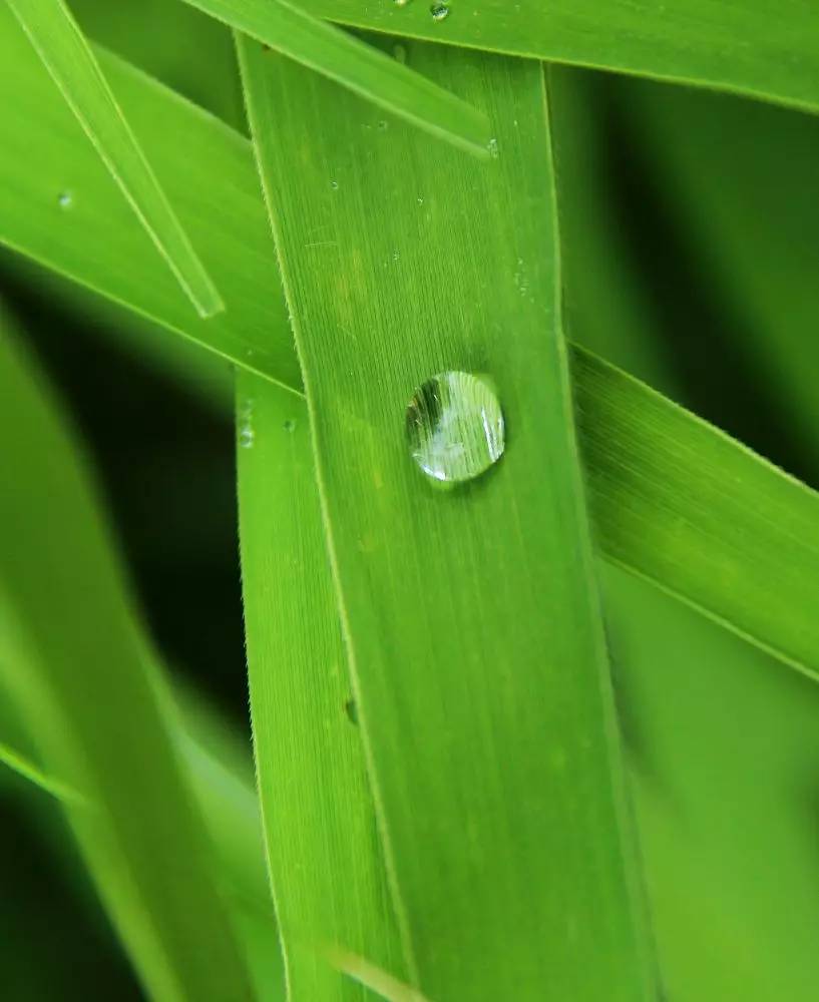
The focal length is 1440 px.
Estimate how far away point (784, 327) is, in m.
0.068
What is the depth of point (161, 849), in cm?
5.3
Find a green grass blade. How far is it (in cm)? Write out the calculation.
Pixel: (303, 708)
Endpoints: (258, 378), (343, 999)
Apparent size = √((343 − 258)² + (999 − 378)²) = 627 px
Actual size ≈ 2.4 cm
Distance from the camera = focal length × actual size ÷ apparent size = 1440 × 2.4 ÷ 627 = 5.5 cm
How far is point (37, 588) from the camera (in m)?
0.056
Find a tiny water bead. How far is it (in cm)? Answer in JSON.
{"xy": [455, 427], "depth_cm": 4.9}
